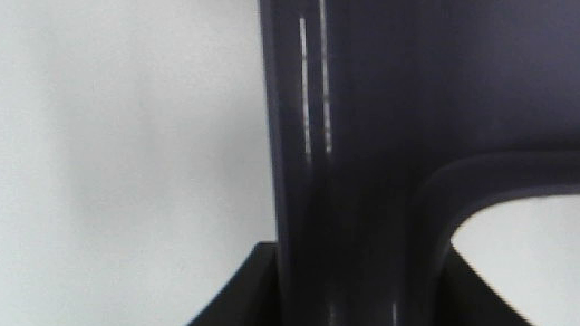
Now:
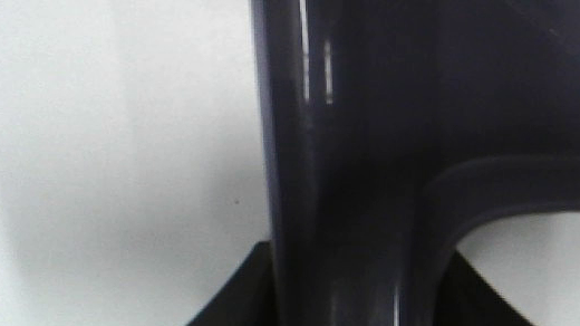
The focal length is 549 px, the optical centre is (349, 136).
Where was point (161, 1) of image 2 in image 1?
[202, 21]
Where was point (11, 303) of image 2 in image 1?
[75, 239]
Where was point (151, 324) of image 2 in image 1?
[180, 252]
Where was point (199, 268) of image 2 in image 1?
[218, 208]
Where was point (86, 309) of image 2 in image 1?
[133, 242]
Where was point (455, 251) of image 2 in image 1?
on the gripper
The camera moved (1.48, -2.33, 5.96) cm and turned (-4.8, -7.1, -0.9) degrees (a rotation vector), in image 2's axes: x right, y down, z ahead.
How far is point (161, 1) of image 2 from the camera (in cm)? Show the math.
In image 1: (202, 21)
Lens distortion: small
With the camera's turn undone = (202, 21) rotated by (4.8, 7.1, 0.9) degrees = (273, -26)
Parallax in x = 273 - 161 = 112 px
Pixels from centre = 273 - 349 = -76 px
Depth = (focal length × move right - pixels from centre × move ahead) / parallax = (549 × 1.48 - (-76) × 5.96) / 112 = (812.52 - (-452.96)) / 112 = 1265.48 / 112 = 11.3 cm
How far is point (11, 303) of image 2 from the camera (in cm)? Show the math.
In image 1: (75, 239)
Lens distortion: small
With the camera's turn undone = (75, 239) rotated by (4.8, 7.1, 0.9) degrees = (157, 184)
Parallax in x = 157 - 11 = 146 px
Pixels from centre = 157 - 349 = -192 px
Depth = (focal length × move right - pixels from centre × move ahead) / parallax = (549 × 1.48 - (-192) × 5.96) / 146 = (812.52 - (-1144.32)) / 146 = 1956.84 / 146 = 13.4 cm
